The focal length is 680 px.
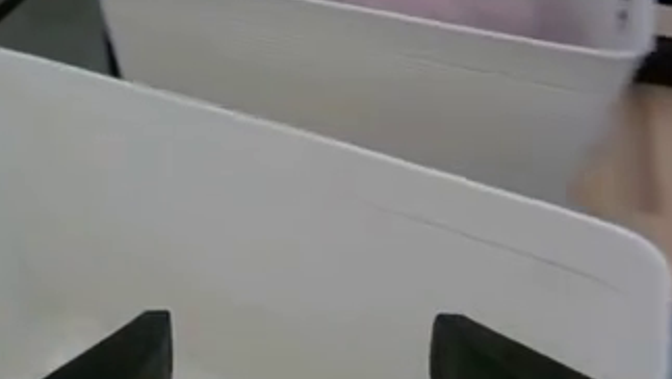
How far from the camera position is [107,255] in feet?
1.37

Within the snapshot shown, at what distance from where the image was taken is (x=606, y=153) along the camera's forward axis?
0.65 metres

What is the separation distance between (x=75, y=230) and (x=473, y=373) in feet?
1.23

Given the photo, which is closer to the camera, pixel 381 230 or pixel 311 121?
pixel 381 230

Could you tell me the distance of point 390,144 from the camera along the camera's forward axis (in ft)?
1.59

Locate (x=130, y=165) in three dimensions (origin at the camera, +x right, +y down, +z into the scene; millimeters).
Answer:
(-114, -13, 361)

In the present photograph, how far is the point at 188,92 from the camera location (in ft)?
1.68

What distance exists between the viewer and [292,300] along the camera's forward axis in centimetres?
37.6

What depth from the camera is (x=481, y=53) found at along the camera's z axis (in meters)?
0.41

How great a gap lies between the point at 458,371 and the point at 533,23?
557mm

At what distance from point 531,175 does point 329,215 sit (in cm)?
19.5

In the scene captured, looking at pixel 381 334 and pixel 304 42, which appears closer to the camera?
pixel 381 334

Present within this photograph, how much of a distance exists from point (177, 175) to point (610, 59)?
9.58 inches

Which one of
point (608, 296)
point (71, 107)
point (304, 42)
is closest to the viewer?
point (608, 296)

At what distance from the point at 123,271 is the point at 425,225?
21.1 cm

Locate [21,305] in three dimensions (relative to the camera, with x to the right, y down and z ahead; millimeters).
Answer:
(-223, 82, 450)

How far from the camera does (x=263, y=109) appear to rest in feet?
1.63

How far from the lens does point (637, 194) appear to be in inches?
24.25

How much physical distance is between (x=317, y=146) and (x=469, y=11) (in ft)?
0.99

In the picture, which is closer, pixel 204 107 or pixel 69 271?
pixel 204 107

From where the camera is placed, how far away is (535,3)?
62.5 cm

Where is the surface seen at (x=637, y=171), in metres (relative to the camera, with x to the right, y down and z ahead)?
(0.261, -0.014, 0.636)

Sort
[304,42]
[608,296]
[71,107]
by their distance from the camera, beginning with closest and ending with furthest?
[608,296]
[71,107]
[304,42]
